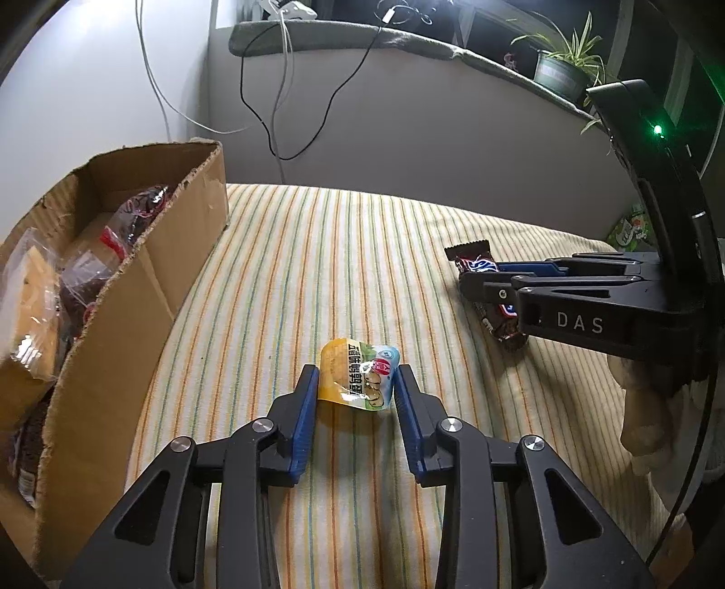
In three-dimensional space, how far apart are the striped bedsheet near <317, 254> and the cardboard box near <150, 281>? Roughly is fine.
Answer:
Approximately 4 inches.
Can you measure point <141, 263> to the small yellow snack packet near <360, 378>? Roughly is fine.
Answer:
Approximately 4 inches.
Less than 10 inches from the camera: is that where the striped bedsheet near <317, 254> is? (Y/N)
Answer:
Y.
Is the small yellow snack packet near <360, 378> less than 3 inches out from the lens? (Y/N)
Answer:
N.
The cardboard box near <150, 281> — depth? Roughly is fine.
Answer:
Approximately 4 inches.
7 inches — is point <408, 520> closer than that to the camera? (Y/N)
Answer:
Y.
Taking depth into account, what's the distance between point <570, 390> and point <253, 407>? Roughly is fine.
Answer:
Approximately 8 inches.
